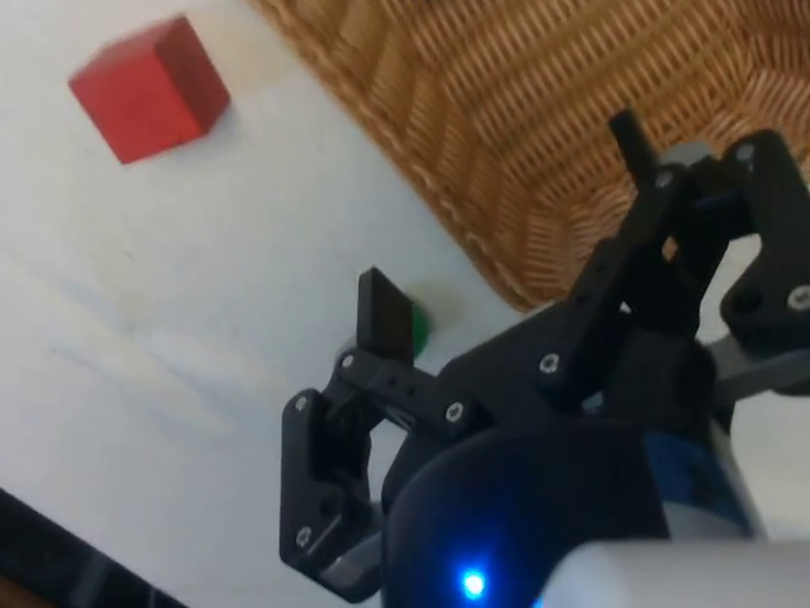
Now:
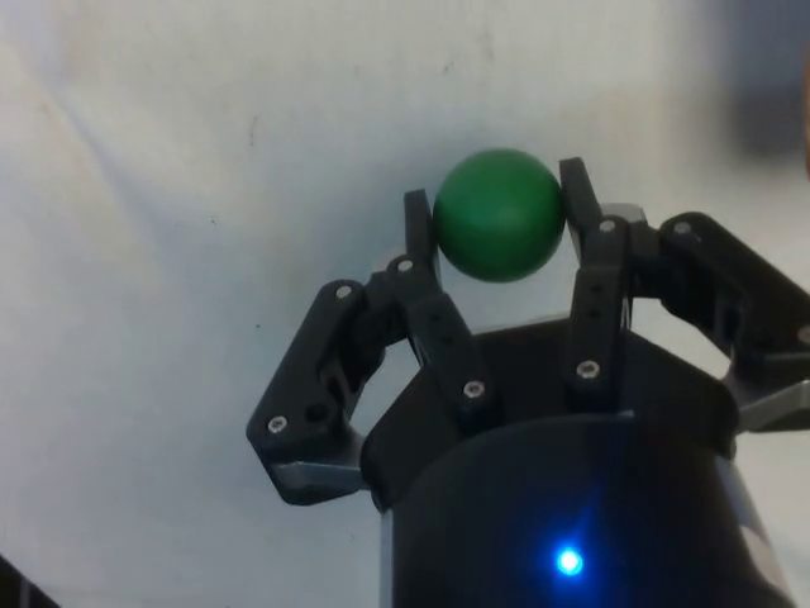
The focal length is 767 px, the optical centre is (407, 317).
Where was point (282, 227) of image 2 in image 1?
[274, 377]
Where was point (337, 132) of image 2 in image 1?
[279, 319]
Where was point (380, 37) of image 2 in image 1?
[278, 268]
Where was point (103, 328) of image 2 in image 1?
[202, 458]
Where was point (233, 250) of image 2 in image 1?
[253, 396]
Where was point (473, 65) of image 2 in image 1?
[335, 266]
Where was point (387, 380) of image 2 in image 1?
[383, 453]
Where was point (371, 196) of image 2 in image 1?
[316, 348]
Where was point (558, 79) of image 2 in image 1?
[387, 260]
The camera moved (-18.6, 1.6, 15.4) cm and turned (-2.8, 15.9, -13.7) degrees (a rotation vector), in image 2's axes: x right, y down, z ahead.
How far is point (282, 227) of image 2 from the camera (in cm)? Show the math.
Match in image 1: (274, 377)
Lens distortion: small
Without the rotation = (274, 377) rotated by (2.8, -15.9, 13.7) degrees = (33, 280)
Disparity in x = 33 - 282 = -249 px
Pixels from centre = 33 - 407 = -374 px
Depth = (focal length * move right - pixels from centre * move ahead) / disparity = (767 * (-18.6) - (-374) * 15.4) / (-249) = (-14266.2 - (-5759.6)) / (-249) = -8506.6 / (-249) = 34.2 cm
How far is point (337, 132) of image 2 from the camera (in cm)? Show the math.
Match in image 1: (279, 319)
Lens distortion: small
Without the rotation = (279, 319) rotated by (2.8, -15.9, 13.7) degrees = (53, 220)
Disparity in x = 53 - 337 = -284 px
Pixels from centre = 53 - 407 = -354 px
Depth = (focal length * move right - pixels from centre * move ahead) / disparity = (767 * (-18.6) - (-354) * 15.4) / (-284) = (-14266.2 - (-5451.6)) / (-284) = -8814.6 / (-284) = 31.0 cm
